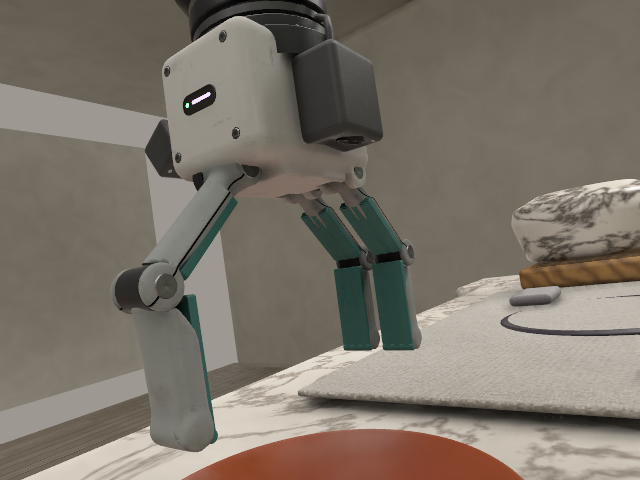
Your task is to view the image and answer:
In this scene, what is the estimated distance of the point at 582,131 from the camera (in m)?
3.379

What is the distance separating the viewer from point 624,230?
3.499ft

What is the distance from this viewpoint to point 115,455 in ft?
1.471

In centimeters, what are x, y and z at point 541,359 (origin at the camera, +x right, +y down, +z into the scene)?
(24.8, 13.4, 49.7)

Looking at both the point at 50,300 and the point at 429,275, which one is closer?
the point at 429,275

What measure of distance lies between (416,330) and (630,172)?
147.24 inches

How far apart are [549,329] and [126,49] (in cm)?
464.3

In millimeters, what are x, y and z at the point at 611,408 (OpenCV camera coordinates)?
(223, 129, 338)

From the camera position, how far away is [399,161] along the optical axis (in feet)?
14.074

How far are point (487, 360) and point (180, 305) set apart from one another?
1.545ft

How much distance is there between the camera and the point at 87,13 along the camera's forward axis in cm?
363.0

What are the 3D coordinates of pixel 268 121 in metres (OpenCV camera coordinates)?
(-0.019, -0.043, 0.160)

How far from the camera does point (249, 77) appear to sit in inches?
6.21

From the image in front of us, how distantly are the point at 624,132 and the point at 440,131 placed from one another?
55.03 inches

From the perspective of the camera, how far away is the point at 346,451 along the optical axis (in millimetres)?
266

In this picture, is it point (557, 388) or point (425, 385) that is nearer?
point (557, 388)

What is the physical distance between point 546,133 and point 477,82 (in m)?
0.741

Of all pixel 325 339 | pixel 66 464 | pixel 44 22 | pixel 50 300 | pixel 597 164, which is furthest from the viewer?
pixel 50 300

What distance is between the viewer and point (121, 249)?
22.102 feet

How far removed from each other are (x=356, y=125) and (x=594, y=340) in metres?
0.523

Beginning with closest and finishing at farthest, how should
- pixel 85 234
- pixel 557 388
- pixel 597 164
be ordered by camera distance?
pixel 557 388, pixel 597 164, pixel 85 234

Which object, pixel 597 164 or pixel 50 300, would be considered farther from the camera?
pixel 50 300

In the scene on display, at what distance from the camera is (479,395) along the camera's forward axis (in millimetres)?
409
